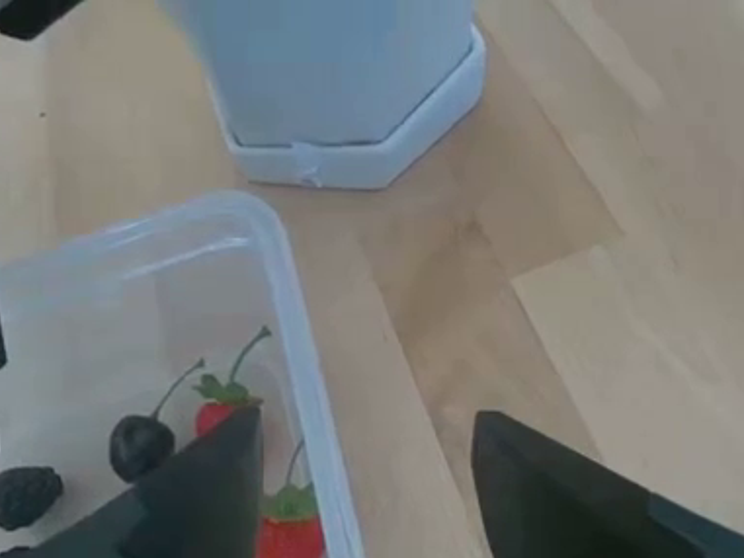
[request] Would the strawberry at (291, 529) remain out ahead of the end effector after it moves 42 millimeters forward?
[reply] yes
[request] Q: in the gripper's frame, how should the end effector translate to align with the strawberry at (291, 529) (mm)?
[reply] In its own frame, the gripper should go toward the strawberry at (291, 529) by 16 millimeters left and 68 millimeters down.
